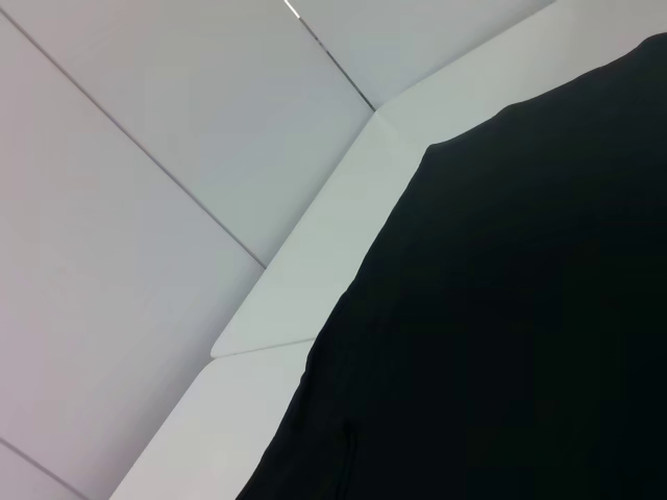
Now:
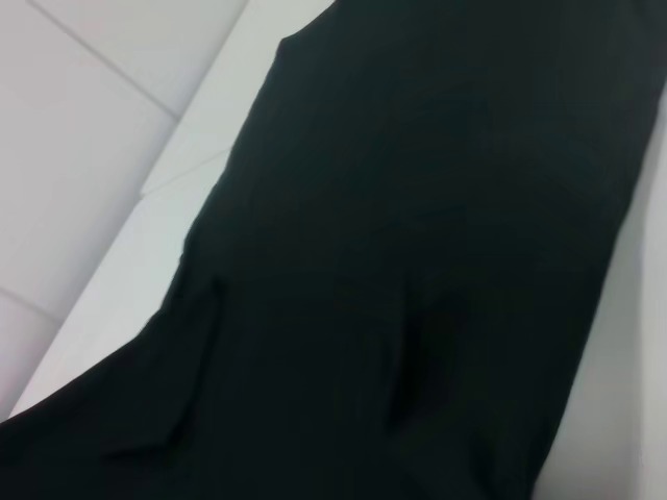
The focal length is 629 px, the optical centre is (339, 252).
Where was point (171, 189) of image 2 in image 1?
[247, 366]
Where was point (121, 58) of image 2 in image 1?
[211, 199]
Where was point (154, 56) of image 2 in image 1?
[247, 198]
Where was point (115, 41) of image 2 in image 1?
[208, 180]
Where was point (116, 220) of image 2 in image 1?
[177, 381]
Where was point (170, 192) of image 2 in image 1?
[245, 371]
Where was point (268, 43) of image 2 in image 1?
[378, 205]
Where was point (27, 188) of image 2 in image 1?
[85, 340]
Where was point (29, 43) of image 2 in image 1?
[116, 179]
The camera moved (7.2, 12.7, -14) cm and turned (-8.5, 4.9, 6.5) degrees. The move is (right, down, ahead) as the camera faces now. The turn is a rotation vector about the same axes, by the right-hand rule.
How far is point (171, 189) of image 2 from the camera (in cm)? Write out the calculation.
Same point in image 1: (247, 366)
Lens distortion: small
Corrected for the turn = (247, 366) rotated by (8.5, -4.9, -6.5) degrees = (202, 285)
Disparity in y = 285 - 189 = 96 px
Pixels from centre = 285 - 252 = 33 px
Depth = (focal length * move down - pixels from centre * move ahead) / disparity = (629 * 12.7 - 33 * (-14)) / 96 = (7988.3 - (-462)) / 96 = 8450.3 / 96 = 88.0 cm
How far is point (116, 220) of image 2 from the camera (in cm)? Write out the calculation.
Same point in image 1: (177, 381)
Lens distortion: small
Corrected for the turn = (177, 381) rotated by (8.5, -4.9, -6.5) degrees = (133, 309)
Disparity in y = 309 - 220 = 89 px
Pixels from centre = 309 - 252 = 57 px
Depth = (focal length * move down - pixels from centre * move ahead) / disparity = (629 * 12.7 - 57 * (-14)) / 89 = (7988.3 - (-798)) / 89 = 8786.3 / 89 = 98.7 cm
